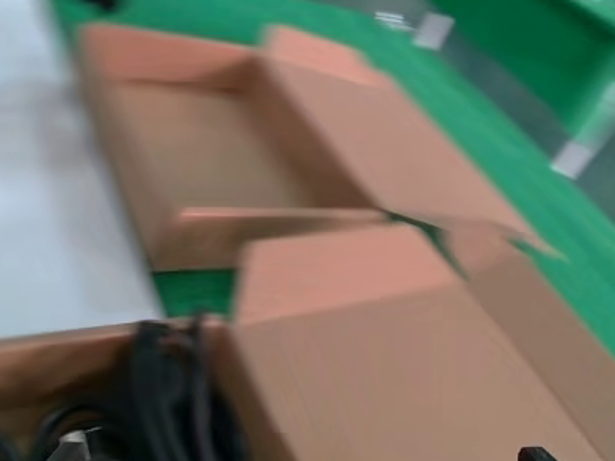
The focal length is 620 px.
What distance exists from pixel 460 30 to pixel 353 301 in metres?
2.198

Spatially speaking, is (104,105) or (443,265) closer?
(443,265)

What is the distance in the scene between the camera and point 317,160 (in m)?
0.539

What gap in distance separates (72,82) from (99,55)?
0.123 feet

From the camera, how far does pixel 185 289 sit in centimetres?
41.1

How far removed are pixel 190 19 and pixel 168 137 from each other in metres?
0.281

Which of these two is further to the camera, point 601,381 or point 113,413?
point 601,381

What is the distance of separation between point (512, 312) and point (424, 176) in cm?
19.1

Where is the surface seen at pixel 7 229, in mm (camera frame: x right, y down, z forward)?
(-196, -1, 393)

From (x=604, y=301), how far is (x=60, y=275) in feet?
1.614

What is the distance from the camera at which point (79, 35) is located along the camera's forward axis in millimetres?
510

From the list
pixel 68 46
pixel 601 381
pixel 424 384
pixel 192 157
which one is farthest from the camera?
pixel 68 46

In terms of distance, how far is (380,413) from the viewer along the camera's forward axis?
32.6 centimetres

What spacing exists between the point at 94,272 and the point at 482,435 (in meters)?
0.254

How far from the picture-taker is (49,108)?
50.5 centimetres

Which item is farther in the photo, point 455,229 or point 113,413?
point 455,229

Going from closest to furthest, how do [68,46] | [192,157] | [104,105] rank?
1. [104,105]
2. [192,157]
3. [68,46]

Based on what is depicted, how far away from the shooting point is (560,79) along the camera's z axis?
1964 mm

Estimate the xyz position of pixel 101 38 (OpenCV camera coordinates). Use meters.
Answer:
(-0.181, -0.168, 0.525)

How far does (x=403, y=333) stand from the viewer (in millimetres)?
371

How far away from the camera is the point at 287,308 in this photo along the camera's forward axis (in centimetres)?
35.4

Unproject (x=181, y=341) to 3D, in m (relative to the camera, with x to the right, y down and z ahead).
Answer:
(-0.064, 0.056, 0.312)

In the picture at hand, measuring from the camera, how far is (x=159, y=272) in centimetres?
40.2
